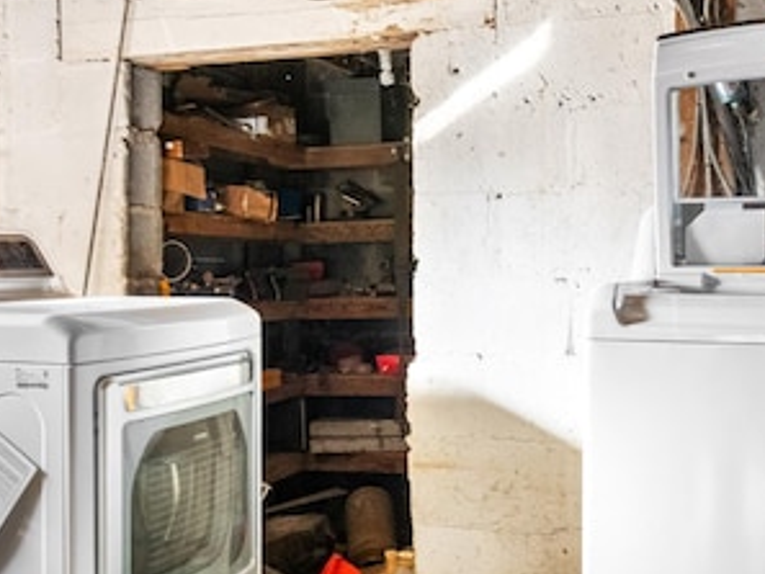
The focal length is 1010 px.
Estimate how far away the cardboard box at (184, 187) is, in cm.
340.2
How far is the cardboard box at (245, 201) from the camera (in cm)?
386.3
